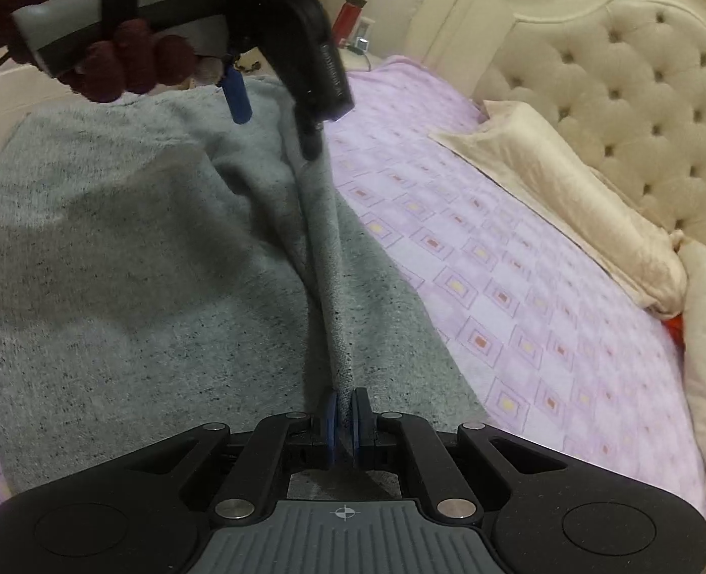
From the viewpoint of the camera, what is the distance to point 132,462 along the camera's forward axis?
0.065 metres

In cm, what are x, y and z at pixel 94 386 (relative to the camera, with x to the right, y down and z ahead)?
(-11.9, 4.4, 14.0)

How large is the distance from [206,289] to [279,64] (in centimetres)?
14.1

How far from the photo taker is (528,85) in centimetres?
85.7

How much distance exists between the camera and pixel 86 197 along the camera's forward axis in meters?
0.208

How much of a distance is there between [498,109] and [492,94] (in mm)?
126

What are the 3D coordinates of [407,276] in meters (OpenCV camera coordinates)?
(0.043, -0.008, 0.299)

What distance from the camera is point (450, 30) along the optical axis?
898mm

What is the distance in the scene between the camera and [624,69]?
0.686m

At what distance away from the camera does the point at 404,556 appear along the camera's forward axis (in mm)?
45

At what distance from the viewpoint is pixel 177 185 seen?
0.231m

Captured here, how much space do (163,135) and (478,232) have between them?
0.343m

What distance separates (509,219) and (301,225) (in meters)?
0.373

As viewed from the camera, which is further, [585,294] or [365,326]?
[585,294]

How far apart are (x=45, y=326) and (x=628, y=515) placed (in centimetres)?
23.3

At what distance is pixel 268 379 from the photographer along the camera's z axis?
17.9 centimetres

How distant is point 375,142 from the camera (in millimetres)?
487

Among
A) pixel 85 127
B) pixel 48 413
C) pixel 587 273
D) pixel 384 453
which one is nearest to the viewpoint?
pixel 384 453

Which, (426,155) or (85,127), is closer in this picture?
(85,127)

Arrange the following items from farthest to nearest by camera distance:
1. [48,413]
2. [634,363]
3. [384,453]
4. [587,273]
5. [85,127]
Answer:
[587,273], [634,363], [85,127], [48,413], [384,453]

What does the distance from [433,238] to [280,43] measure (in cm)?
23.2

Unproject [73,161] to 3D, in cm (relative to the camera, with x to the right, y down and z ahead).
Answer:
(-21.9, -10.4, 22.7)

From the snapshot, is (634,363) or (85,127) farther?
(634,363)
